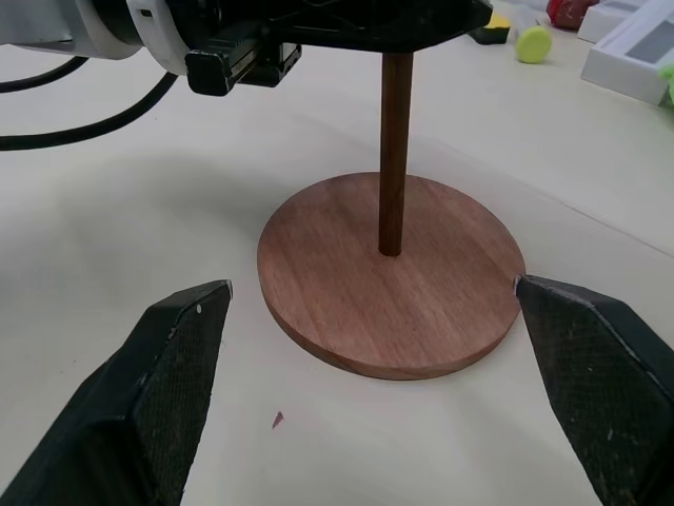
Which one is more distant from the lens: point <237, 178> or point <185, 295>? Answer: point <237, 178>
Depth estimate for point <314, 305>, please. Answer: 0.201 m
Determine whether point <130, 385> is located at a distance greater than 0.09 m from the camera. (yes/no) Answer: no
Tell me if point <626, 21> is nearer to the camera than 0.9 m. (yes/no) Answer: yes
